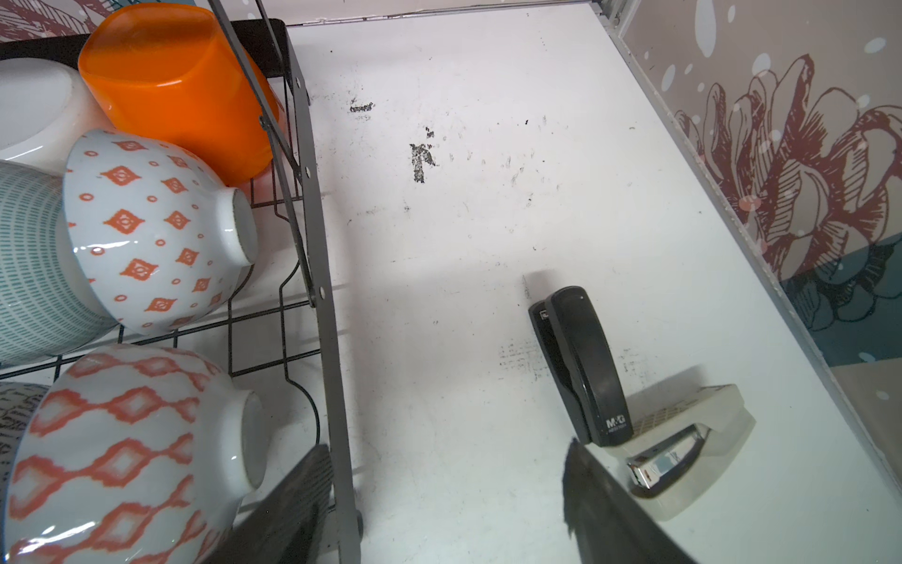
Operator: How far in front of the tool tip does the orange-lattice bowl at 122,440 sit along the gripper's axis, ignoring sideways offset? Reply in plain English.
Robot: 2.1 centimeters along the approach axis.
Operator: Would moving the gripper 7 centimeters in its pointing direction leave it still before the diamond-print bowl at 146,229?
Robot: Yes
Operator: How long is a straight line from the fingertips to the orange bowl at 170,82? Reply in plain English.
Robot: 26.8 centimeters in a straight line.
Operator: Looking down from my wrist, is the orange-lattice bowl at 122,440 off to my left?
Robot: Yes
Operator: Exercise: find the lateral displacement from the fingertips to the diamond-print bowl at 146,229. Reply in plain English.
Robot: Maybe 14.9 centimeters to the left.
